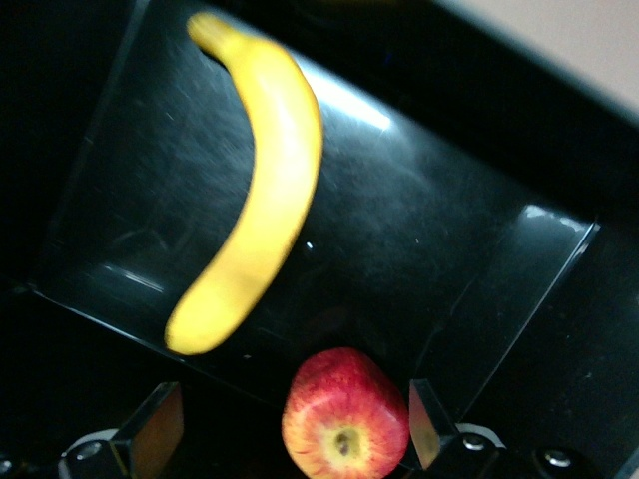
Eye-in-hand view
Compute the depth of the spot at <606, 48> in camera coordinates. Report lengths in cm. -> It's 21.8 centimeters away.
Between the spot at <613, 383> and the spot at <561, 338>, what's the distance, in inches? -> 1.6 inches
